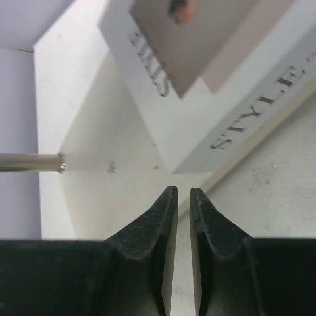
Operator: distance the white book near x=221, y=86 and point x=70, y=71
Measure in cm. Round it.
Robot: 47 cm
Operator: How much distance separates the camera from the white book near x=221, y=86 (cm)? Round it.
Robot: 15 cm
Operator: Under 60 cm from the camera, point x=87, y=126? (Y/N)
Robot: Y
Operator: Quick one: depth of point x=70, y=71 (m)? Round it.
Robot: 0.56 m
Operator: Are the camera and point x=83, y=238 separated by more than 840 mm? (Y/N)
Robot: N
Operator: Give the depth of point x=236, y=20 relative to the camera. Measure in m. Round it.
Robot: 0.14 m
